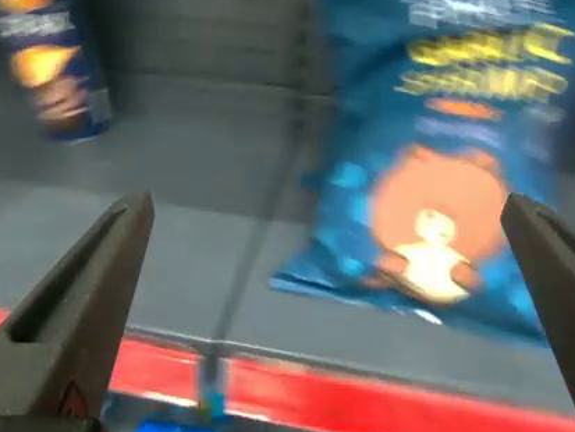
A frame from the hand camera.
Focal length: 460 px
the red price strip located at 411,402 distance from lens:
12 inches
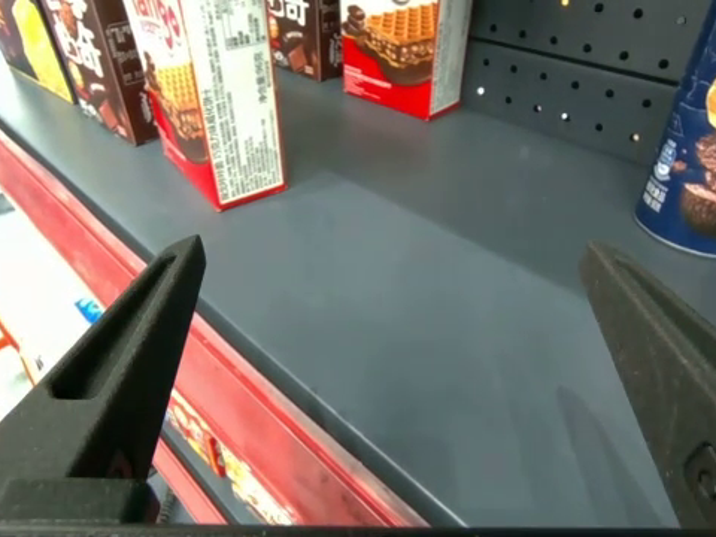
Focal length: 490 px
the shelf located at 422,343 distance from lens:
9 inches
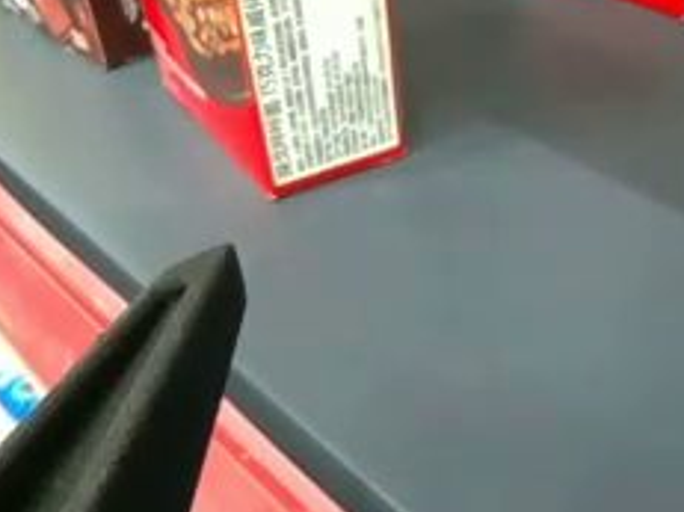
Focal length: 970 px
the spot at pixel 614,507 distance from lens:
9 inches
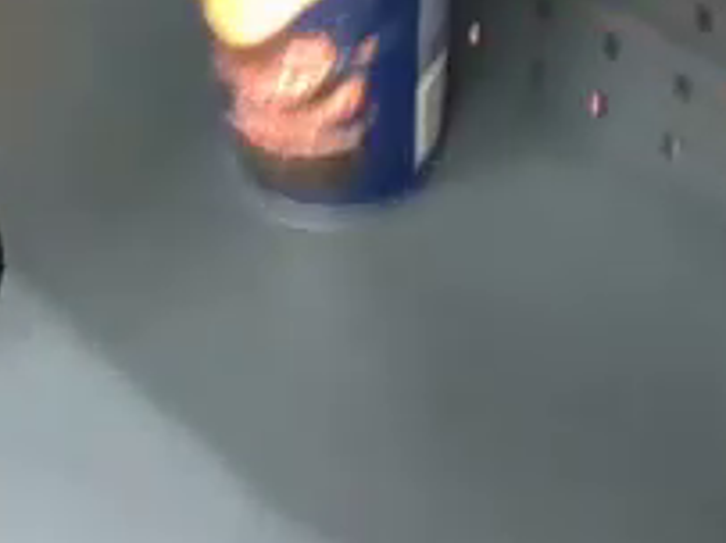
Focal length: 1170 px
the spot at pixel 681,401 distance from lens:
13 inches
